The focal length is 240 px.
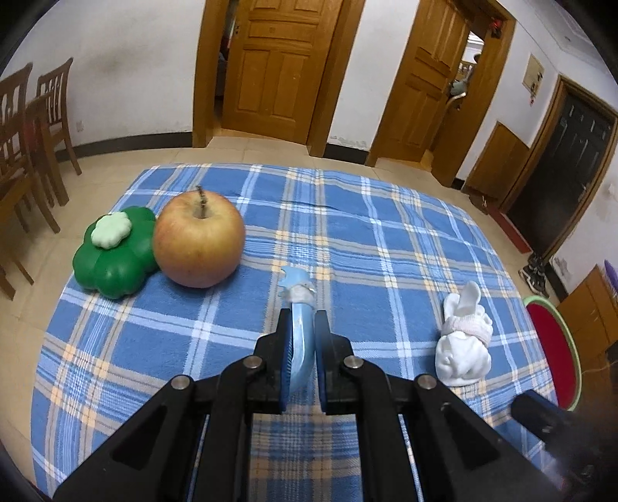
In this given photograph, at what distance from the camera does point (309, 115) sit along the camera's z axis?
5.266 ft

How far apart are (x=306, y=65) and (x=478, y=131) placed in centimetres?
159.9

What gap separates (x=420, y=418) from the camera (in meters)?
0.05

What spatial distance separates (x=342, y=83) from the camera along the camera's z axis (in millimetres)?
1264

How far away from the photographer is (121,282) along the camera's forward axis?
5.21 inches

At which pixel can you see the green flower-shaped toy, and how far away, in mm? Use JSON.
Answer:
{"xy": [114, 256], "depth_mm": 134}

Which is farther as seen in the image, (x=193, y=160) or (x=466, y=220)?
(x=193, y=160)

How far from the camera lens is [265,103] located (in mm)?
1590

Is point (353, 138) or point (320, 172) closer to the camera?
point (320, 172)

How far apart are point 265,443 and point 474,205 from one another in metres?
2.53

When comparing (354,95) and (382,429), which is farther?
(354,95)

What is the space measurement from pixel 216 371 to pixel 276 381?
0.266 ft

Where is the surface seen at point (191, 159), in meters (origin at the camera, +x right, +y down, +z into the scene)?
(-0.769, -0.641, 1.368)

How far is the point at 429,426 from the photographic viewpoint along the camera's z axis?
45 millimetres

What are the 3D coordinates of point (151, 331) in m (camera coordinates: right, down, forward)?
(-0.106, 0.052, 0.133)

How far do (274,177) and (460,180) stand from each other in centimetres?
240.3

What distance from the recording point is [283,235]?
221 millimetres

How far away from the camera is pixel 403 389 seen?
6.5 centimetres
